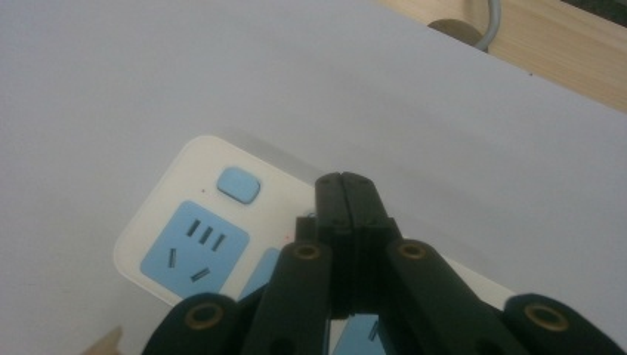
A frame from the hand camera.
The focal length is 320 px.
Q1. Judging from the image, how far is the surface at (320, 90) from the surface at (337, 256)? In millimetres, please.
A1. 133 millimetres

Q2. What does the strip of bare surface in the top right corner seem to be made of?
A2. It seems to be made of light-coloured wood or a wood-look laminate.

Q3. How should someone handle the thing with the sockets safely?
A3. Keep it dry and hold its outer casing.

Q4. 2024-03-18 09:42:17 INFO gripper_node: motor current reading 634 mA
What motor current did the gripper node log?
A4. The gripper node logged a motor current of 634 mA.

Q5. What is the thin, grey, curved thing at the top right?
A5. A cable.

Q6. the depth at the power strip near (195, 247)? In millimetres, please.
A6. 133 millimetres

